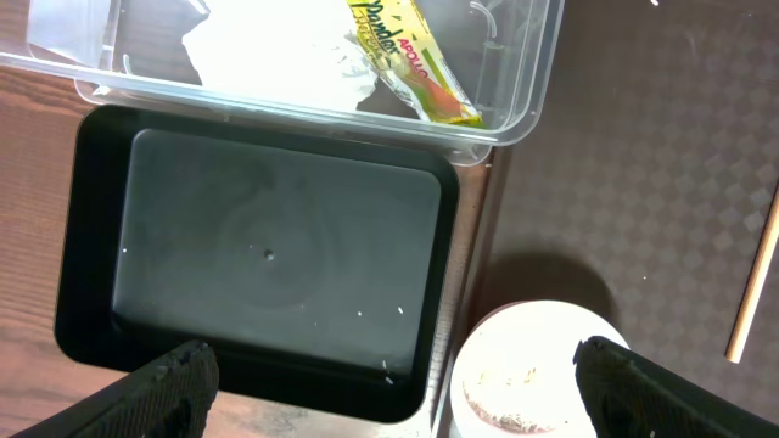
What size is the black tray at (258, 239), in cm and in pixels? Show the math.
True span ~ 27.4 cm
Edges: (67, 231), (441, 293)
Span in the image = sqrt((441 - 67)**2 + (293 - 231)**2) = 379 px
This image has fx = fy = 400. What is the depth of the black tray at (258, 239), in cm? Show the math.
Distance from the camera = focal length * true span / span in the image = 400 * 27.4 / 379 = 28.9 cm
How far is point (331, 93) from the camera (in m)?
0.251
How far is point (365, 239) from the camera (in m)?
0.304
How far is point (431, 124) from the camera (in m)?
0.196
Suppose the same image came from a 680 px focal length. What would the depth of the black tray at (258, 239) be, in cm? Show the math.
Distance from the camera = focal length * true span / span in the image = 680 * 27.4 / 379 = 49.2 cm
